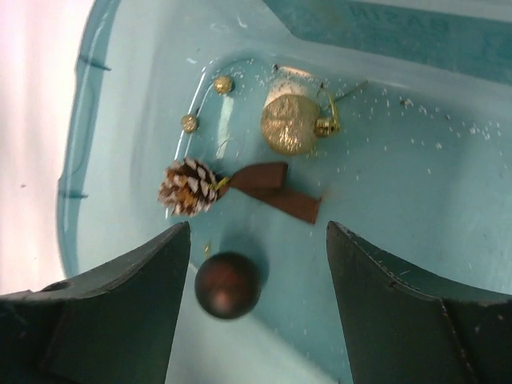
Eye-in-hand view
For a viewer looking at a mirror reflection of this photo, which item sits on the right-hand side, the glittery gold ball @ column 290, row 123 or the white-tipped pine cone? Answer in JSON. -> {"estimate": "the white-tipped pine cone"}
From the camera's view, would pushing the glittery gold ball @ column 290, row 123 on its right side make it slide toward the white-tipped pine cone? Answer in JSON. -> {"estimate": "yes"}
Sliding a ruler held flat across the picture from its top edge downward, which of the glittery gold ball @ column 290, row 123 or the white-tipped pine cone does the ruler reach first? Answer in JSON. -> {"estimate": "the glittery gold ball"}
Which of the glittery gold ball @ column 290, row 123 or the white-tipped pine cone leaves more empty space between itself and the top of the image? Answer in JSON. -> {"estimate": "the white-tipped pine cone"}
